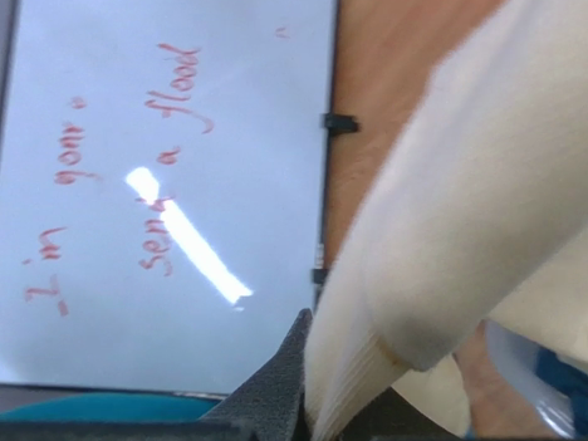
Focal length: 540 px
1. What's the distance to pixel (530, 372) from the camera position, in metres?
0.323 m
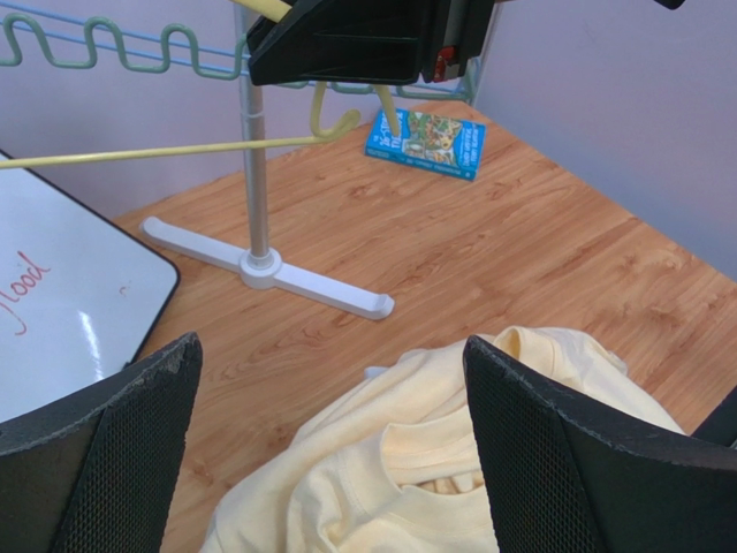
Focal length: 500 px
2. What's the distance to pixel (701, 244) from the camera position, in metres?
0.834 m
